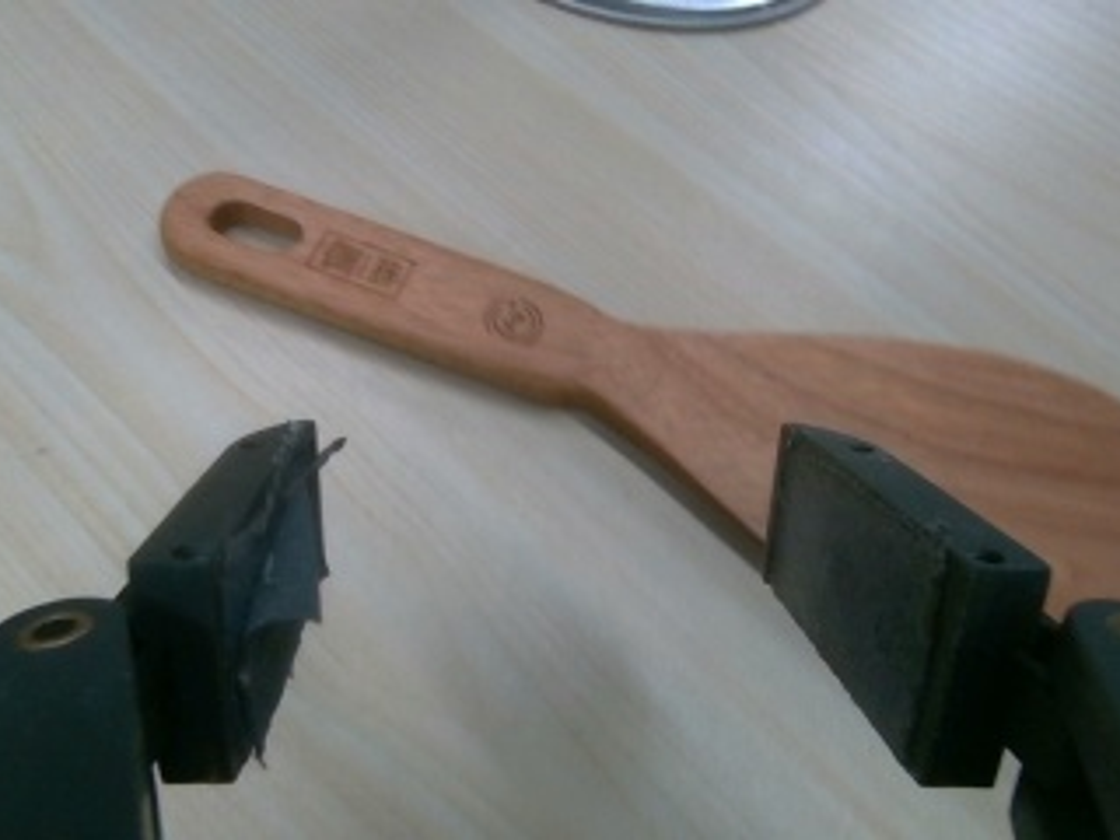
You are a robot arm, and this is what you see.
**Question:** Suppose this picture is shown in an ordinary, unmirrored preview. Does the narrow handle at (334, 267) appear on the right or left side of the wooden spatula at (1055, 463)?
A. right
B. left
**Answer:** B

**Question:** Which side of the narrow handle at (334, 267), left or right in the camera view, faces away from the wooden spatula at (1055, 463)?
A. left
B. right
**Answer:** A

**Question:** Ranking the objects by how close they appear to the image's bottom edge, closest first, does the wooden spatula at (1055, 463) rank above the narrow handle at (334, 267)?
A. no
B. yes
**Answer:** B

